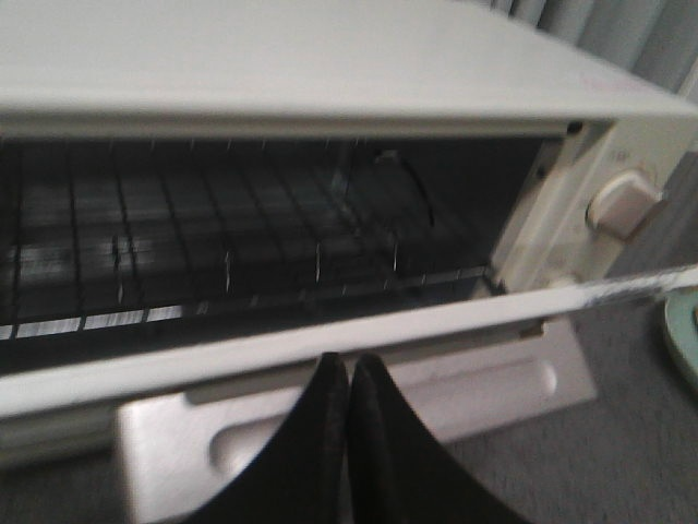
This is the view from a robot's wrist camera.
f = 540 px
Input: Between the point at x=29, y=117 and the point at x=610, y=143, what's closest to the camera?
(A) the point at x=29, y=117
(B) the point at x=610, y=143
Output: (A)
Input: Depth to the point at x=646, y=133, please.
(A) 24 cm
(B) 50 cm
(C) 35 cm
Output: (A)
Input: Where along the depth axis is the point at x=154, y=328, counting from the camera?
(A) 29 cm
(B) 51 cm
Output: (A)
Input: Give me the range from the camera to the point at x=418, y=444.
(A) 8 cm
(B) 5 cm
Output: (A)
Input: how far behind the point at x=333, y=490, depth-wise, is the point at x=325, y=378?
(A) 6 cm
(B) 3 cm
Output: (B)
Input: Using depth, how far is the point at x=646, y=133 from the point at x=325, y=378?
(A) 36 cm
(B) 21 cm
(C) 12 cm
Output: (B)
